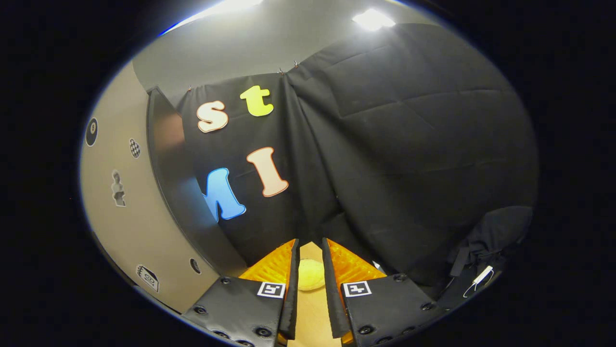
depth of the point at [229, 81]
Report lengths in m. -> 0.777 metres.
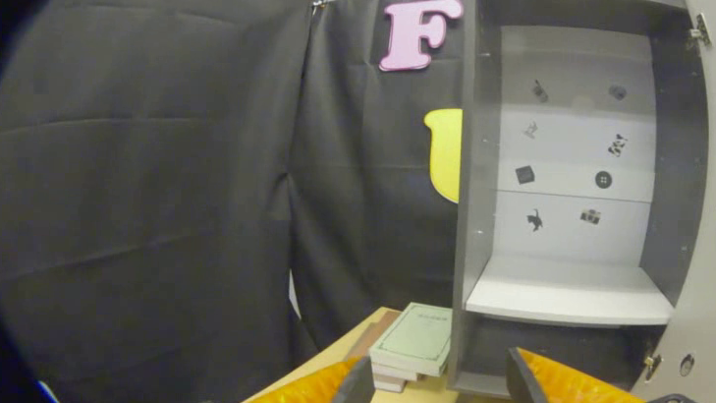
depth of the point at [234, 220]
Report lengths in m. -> 1.136 metres.
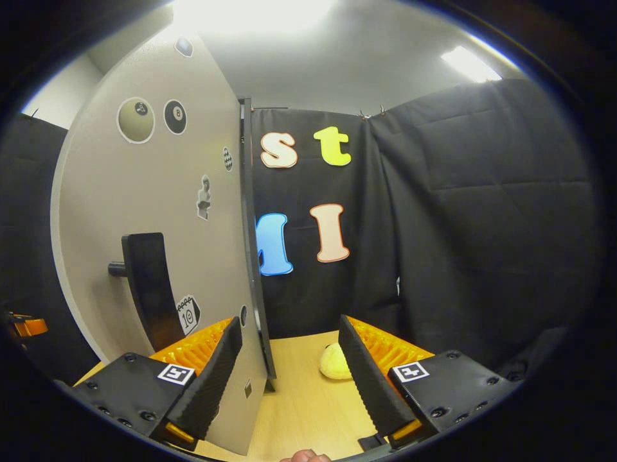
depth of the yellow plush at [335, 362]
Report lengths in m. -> 0.522 metres.
